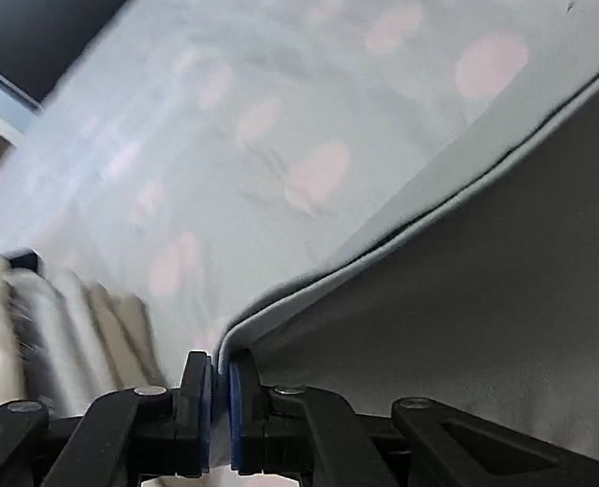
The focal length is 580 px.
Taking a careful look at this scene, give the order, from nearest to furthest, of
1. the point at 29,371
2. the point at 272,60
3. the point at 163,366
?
the point at 29,371 < the point at 163,366 < the point at 272,60

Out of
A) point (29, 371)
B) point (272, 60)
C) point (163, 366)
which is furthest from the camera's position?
point (272, 60)

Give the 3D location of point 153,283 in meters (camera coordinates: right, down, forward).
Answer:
(-0.148, 0.041, 0.576)

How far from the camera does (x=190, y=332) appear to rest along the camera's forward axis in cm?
49.0

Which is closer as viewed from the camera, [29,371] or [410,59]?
[29,371]

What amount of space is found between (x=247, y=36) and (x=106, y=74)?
19.56 inches

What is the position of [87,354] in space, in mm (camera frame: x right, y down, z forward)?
(-180, 97, 468)

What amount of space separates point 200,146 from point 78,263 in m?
0.231

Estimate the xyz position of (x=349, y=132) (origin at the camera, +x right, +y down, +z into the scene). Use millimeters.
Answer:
(44, -97, 500)

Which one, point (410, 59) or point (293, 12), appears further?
point (293, 12)

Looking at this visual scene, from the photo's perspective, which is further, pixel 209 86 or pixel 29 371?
pixel 209 86

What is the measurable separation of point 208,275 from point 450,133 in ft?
0.808

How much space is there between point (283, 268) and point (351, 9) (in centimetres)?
32.8

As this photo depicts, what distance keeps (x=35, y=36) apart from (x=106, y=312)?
2.022m

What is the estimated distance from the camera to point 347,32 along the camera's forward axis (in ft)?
1.941

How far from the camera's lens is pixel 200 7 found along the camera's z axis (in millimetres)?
954

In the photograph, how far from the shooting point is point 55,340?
449 millimetres

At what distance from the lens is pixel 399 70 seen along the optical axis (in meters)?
0.497

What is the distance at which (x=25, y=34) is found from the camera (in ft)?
6.831

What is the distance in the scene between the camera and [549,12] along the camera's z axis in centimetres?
41.1

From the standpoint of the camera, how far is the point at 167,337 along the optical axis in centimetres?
51.0

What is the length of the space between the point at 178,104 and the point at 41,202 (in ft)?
1.199

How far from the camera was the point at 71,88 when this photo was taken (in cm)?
126.1
